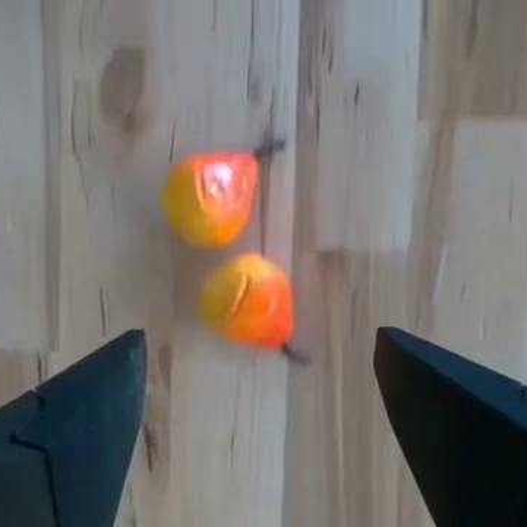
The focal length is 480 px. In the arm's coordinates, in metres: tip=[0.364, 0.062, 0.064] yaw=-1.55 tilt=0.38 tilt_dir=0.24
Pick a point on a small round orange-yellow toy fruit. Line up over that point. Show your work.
Small round orange-yellow toy fruit: pixel (246, 297)
Going straight down, the gripper lands at: (268, 321)
Offset right in the image ≈ -0.007 m
Offset up in the image ≈ 0.008 m
Image right, in the arm's axes = (cos(yaw), sin(yaw)) = (cos(-1.55), sin(-1.55)) = (0.021, -1.000)
Image up, in the arm's axes = (-sin(yaw), cos(yaw)) = (1.000, 0.021)
Move = offset right * image right + offset up * image up = -0.007 * (0.021, -1.000) + 0.008 * (1.000, 0.021) = (0.008, 0.007) m
Goal = tip + move = (0.364, 0.062) + (0.008, 0.007) = (0.372, 0.069) m
Distance to move = sqrt(0.008^2 + 0.007^2) = 0.011 m
Lined up before moving (within 0.02 m)? 0.011 < 0.02, so yes
